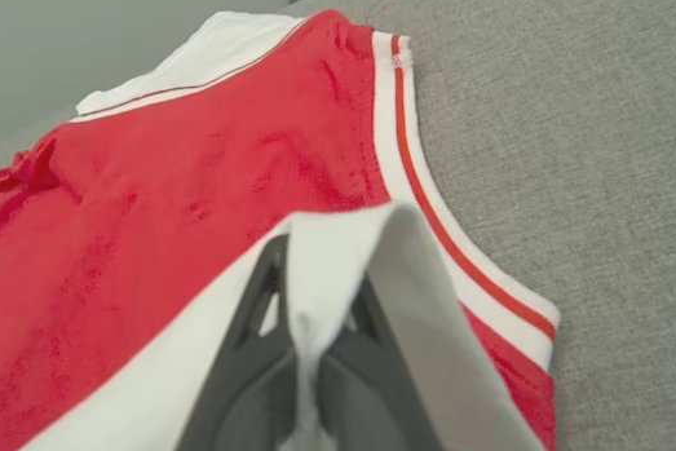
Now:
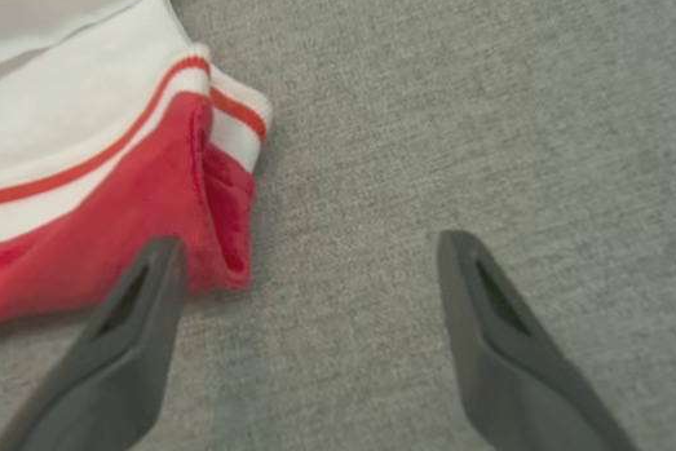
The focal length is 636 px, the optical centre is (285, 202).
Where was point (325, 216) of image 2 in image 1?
[609, 413]
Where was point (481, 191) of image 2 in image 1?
out of view
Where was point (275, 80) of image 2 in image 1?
[545, 277]
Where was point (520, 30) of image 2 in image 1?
out of view
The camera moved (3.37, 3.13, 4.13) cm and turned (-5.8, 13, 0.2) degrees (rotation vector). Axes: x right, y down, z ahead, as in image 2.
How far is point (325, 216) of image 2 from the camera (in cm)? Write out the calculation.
Match in image 1: (609, 413)
Lens distortion: small
Without the rotation = (609, 413) rotated by (5.8, -13, -0.2) degrees = (438, 329)
Disparity in x = 438 − 325 = 113 px
Pixels from centre = 438 − 285 = 153 px
Depth = (focal length × move right − pixels from centre × move ahead) / disparity = (636 × 3.37 − 153 × 4.13) / 113 = (2143.32 − 631.89) / 113 = 1511.43 / 113 = 13.4 cm
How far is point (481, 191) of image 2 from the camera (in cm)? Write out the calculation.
Match in image 1: out of view, so can't triangulate
Depth ≈ 12.3 cm
